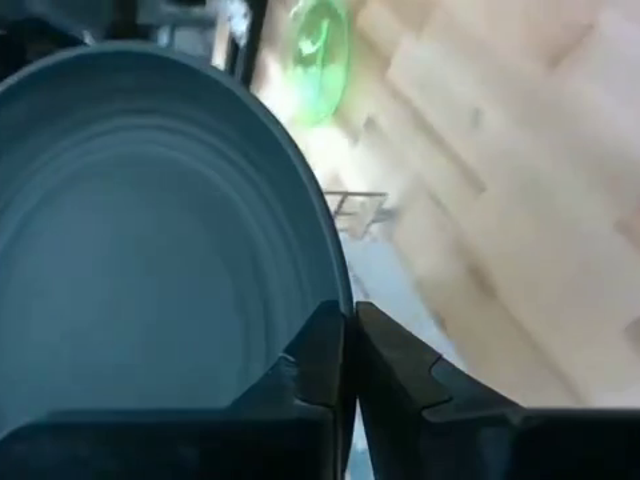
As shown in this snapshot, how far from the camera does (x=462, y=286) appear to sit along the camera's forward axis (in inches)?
14.55

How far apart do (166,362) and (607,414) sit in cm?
13.0

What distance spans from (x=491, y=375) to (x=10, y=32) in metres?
0.409

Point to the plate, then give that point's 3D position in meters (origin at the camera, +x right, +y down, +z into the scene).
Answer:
(107, 254), at (-0.074, 0.005, 0.148)

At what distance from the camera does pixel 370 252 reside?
35.2 cm

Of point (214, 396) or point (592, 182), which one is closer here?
point (214, 396)

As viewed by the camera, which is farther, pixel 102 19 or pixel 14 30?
pixel 14 30

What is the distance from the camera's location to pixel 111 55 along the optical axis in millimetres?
132

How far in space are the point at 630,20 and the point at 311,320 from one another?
0.264m

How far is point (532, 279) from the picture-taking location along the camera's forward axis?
12.30 inches

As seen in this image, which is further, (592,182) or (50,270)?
(592,182)

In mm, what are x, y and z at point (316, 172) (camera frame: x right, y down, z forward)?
(-5, -85, 547)

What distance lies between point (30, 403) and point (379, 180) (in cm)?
35.9

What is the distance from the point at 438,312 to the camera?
399mm

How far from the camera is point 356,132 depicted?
0.465 metres

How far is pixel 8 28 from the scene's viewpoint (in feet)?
0.788

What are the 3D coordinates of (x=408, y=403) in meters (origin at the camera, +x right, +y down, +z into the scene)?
(0.013, 0.024, 0.063)

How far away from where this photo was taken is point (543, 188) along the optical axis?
11.66 inches
